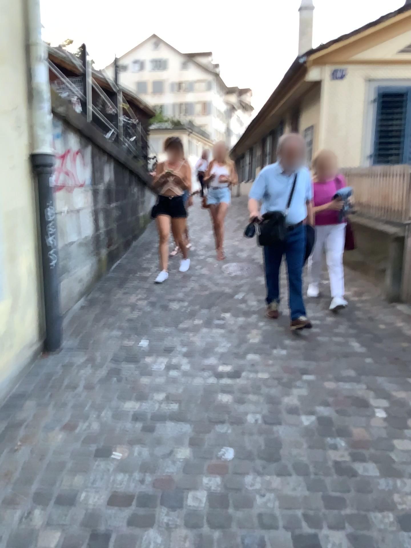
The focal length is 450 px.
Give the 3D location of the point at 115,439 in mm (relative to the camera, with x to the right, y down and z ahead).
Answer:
(-435, 834, 2217)

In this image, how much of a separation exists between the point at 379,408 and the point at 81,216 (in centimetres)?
302

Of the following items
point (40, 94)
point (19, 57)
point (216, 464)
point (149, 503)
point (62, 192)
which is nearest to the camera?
point (149, 503)

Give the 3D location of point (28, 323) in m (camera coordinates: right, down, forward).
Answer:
(-1.13, 0.35, 2.90)

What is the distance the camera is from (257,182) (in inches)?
153

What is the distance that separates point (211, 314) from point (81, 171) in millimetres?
1812

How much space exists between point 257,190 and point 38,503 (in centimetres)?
283

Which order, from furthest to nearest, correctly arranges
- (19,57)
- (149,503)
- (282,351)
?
(282,351), (19,57), (149,503)

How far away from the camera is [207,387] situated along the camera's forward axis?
9.04 feet

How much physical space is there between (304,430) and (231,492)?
0.63m

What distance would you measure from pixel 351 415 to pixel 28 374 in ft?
6.39

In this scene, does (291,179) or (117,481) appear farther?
(291,179)

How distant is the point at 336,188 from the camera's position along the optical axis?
437 centimetres

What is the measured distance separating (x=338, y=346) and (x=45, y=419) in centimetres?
217

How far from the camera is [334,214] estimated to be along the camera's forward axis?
4414mm

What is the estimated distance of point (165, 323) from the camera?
3.80 m

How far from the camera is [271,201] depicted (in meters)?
3.76

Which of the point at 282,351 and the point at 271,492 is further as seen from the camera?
the point at 282,351

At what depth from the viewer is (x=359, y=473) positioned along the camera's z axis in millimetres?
2059

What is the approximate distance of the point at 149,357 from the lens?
313 cm

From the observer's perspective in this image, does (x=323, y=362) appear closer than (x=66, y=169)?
Yes

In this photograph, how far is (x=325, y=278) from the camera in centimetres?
442

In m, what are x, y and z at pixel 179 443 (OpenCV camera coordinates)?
(-0.12, 0.85, 2.21)
